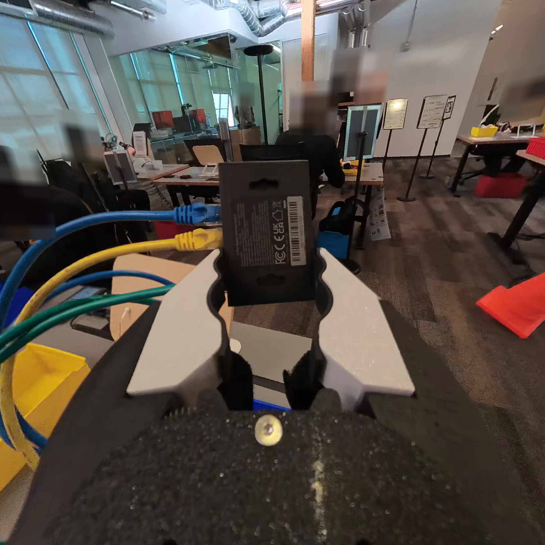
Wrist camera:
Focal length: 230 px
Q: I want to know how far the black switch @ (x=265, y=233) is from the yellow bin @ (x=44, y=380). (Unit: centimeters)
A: 87.2
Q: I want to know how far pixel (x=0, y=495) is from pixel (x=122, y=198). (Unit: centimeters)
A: 269.0
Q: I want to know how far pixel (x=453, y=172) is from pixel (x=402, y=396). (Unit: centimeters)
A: 575.5
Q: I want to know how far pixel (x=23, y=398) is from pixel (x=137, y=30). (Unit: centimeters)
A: 645.4
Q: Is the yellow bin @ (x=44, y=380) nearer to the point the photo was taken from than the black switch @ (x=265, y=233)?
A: no
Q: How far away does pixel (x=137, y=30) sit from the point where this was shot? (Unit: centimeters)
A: 432.7
